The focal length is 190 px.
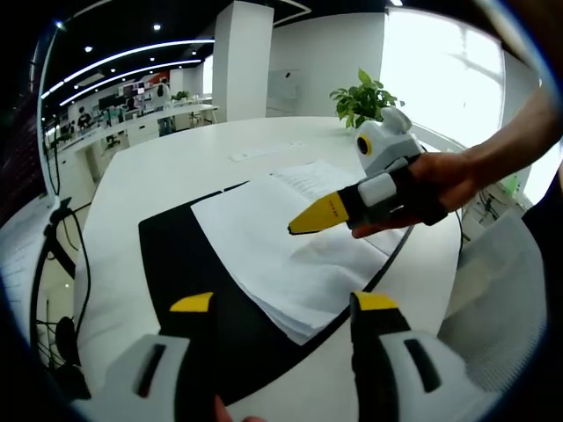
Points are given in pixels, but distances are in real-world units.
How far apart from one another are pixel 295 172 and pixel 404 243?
0.284m

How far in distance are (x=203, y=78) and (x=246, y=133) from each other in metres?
6.646

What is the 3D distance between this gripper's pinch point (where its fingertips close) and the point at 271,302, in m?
0.086

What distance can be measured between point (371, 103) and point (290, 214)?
80.5cm

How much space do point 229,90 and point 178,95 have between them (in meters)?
3.334

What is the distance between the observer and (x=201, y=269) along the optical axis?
21.6cm

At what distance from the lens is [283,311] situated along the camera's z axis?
0.180m

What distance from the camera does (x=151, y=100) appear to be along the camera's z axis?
109.99 inches

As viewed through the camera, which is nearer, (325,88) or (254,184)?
(254,184)

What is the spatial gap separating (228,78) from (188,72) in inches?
204.12

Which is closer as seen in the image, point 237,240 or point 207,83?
point 237,240

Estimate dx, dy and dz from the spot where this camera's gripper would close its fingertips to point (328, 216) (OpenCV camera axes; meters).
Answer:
(0.038, -0.053, 0.054)

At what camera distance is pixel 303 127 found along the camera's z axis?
3.021 feet

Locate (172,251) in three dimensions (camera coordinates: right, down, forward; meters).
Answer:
(-0.161, 0.060, 0.231)

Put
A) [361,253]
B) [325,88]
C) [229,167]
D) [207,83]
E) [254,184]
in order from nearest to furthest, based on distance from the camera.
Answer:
[361,253], [254,184], [229,167], [325,88], [207,83]

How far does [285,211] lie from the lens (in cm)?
31.6

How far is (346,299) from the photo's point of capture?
0.193 meters

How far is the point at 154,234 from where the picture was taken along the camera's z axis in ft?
0.827

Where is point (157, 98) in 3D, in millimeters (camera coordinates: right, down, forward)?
(-2781, -2480, 2827)

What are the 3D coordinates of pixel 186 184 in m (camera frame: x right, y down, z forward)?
(-0.222, -0.062, 0.382)

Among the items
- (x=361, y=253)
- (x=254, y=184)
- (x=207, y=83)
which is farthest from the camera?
(x=207, y=83)

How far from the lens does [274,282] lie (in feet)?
0.688

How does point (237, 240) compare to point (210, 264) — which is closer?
point (210, 264)

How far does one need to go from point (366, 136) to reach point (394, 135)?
0.036 m

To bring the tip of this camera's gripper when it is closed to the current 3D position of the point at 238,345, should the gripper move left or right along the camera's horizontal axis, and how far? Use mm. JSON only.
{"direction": "left", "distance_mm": 48}

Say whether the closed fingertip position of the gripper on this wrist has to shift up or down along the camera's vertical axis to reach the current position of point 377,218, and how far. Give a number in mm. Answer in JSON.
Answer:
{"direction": "up", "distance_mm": 51}

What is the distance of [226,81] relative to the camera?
83.37 inches
